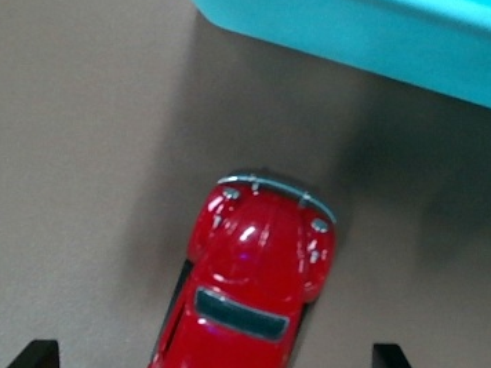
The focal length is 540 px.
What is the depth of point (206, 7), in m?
0.165
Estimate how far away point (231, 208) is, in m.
0.184
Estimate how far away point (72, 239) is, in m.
0.198
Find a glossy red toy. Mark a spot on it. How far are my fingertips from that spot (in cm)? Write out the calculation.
Where the fingertips would meet: at (220, 354), depth ≈ 16.4 cm
Glossy red toy: at (262, 237), depth ≈ 17.8 cm
Ahead = object depth - fingertip depth = 17.8 - 16.4 = 1.4 cm
Right of the fingertips ≈ 1.3 cm
Down from the fingertips ≈ -3.4 cm
Distance = √(ahead² + right² + down²) = √(1.4² + 1.3² + (-3.4)²) = 3.9 cm
